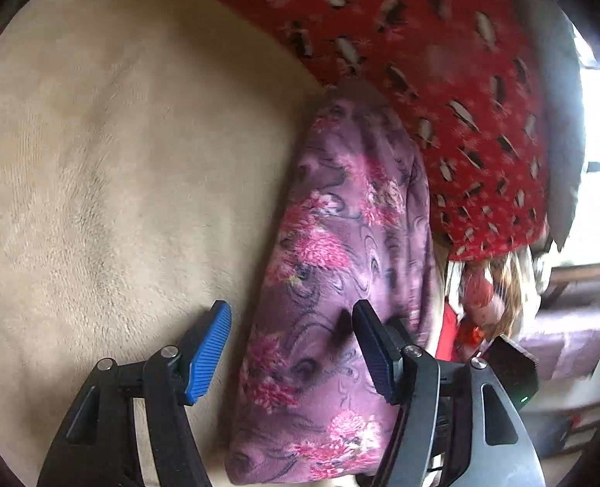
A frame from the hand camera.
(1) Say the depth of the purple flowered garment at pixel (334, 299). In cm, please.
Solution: 11.8 cm
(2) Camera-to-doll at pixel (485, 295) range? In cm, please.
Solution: 64.2 cm
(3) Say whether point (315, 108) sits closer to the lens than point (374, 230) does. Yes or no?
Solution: No
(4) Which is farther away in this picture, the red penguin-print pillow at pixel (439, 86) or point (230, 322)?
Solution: The red penguin-print pillow at pixel (439, 86)
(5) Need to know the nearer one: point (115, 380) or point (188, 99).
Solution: Point (115, 380)
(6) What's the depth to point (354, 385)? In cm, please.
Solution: 11.3 cm
